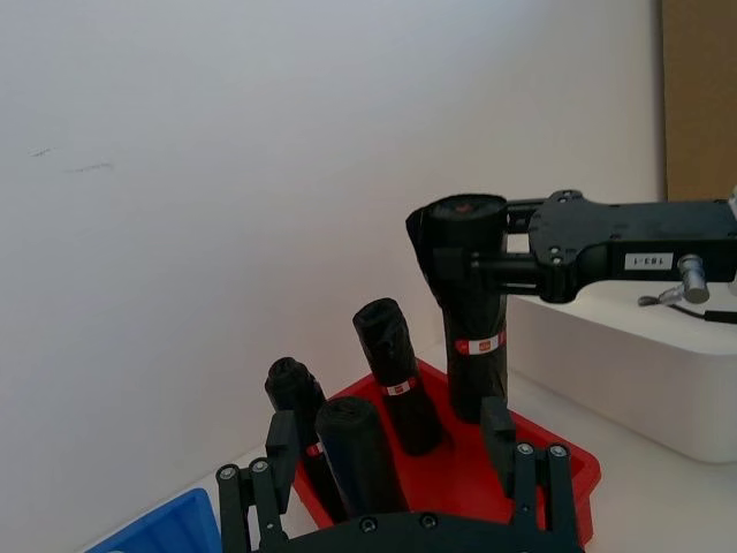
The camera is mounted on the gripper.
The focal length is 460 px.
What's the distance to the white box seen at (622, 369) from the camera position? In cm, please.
That's 37.6 centimeters.
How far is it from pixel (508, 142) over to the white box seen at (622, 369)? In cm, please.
Somewhere around 37.5 centimeters.
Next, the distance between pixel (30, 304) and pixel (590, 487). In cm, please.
Approximately 47.9 centimeters.
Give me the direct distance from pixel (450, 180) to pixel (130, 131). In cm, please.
~38.0 centimeters
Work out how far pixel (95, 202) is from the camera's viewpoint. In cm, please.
Estimated at 41.8 centimeters.
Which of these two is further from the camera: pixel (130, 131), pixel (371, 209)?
pixel (371, 209)
